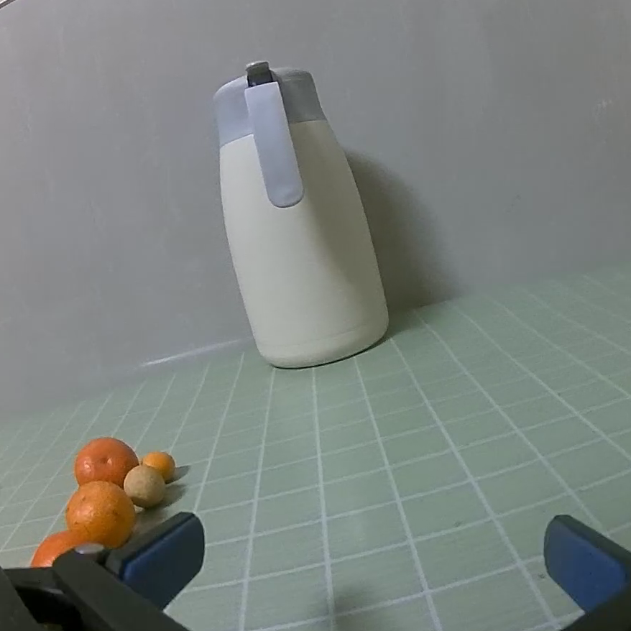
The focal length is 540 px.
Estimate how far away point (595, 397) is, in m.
0.32
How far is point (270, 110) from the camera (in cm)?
37.3
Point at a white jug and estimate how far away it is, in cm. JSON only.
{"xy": [290, 201], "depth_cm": 38.7}
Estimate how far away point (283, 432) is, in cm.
37.4
